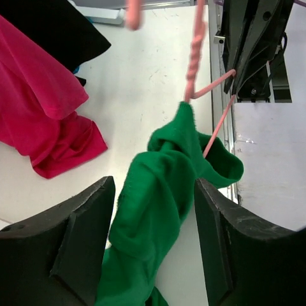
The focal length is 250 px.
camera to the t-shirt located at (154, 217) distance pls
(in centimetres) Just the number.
15.3
